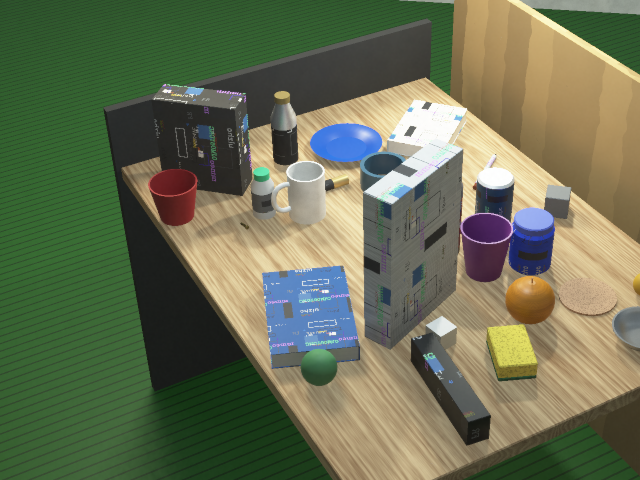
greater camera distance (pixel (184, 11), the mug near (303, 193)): pixel (184, 11)
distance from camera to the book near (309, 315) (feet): 5.9
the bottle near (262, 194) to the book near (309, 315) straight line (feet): 1.1
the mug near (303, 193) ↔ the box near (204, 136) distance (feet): 0.7
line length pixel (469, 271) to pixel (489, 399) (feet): 1.0
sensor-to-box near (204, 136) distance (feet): 6.8
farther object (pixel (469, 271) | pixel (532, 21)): pixel (532, 21)
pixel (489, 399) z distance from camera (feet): 5.5
